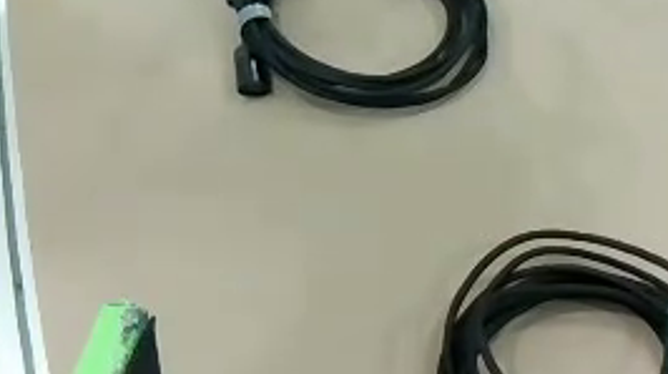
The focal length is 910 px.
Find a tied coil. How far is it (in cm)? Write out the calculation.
Position in the image: (460, 36)
Endpoints: (237, 20), (488, 20)
Apparent size = 488 - 237 = 251 px
True size: about 14.9 cm
Depth = focal length * true size / apparent size = 910 * 14.9 / 251 = 54.0 cm
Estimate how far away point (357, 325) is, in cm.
42.2
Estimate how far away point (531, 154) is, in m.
0.493
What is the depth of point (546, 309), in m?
0.429
